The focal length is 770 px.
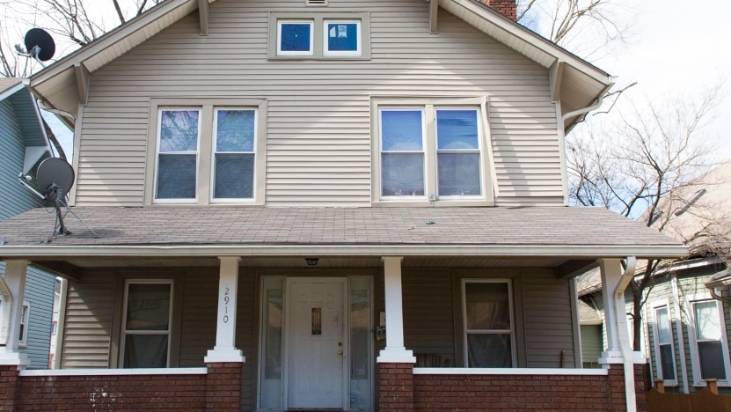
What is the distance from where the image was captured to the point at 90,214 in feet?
34.2

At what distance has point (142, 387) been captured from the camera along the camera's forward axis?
8765 mm

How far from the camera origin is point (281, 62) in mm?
11555

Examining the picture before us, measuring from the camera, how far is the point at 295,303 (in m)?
11.0

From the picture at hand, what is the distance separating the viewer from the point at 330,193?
36.5 ft

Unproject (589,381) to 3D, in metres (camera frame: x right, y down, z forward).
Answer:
(2.56, 2.01, 9.02)

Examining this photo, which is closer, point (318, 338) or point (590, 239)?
point (590, 239)

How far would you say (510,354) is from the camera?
11187 mm

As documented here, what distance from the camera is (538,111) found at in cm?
1151

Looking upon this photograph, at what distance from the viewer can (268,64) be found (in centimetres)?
1154

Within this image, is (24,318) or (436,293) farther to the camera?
(24,318)

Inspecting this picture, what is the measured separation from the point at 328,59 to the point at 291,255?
3.98 m

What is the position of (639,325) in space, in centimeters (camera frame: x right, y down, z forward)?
(575, 249, 1654)

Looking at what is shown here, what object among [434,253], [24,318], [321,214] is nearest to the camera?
[434,253]

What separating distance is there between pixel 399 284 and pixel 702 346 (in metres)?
9.37

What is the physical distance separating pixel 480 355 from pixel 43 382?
19.3 ft

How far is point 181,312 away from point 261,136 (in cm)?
278

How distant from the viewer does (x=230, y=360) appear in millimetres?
8721

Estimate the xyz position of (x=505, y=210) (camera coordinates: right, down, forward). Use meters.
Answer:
(1.94, 0.06, 10.82)

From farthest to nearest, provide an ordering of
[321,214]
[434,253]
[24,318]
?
[24,318]
[321,214]
[434,253]

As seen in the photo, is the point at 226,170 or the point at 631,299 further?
the point at 631,299

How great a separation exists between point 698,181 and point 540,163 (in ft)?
24.4

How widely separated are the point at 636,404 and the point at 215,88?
7097 mm
